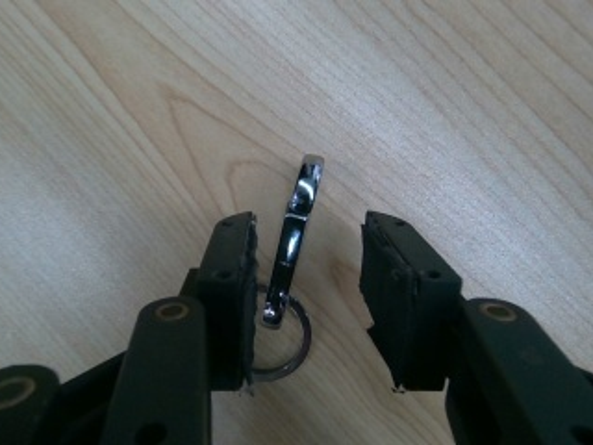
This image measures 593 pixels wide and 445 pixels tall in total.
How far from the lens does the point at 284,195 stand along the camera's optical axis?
0.122 metres

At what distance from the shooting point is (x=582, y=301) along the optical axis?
0.125m

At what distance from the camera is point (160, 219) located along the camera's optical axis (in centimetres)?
12.1

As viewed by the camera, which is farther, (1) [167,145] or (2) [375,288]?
(1) [167,145]

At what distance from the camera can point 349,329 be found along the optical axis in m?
0.123

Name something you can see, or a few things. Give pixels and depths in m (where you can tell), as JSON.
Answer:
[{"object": "key ring", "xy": [288, 343]}, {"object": "shiny metal snap clip", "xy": [297, 216], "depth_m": 0.083}]

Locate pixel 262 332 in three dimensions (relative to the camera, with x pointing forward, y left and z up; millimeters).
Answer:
(122, 11, -34)

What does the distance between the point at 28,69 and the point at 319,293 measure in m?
0.113

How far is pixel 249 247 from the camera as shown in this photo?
0.278ft

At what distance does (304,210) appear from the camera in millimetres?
84

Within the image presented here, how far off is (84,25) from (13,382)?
11.0 centimetres

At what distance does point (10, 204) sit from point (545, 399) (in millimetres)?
141

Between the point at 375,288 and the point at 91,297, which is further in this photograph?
the point at 91,297

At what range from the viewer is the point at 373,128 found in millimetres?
123

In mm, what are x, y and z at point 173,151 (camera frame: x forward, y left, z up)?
(121, 38, 22)

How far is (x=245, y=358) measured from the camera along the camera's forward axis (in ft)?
0.245

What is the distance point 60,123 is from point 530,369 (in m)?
0.133
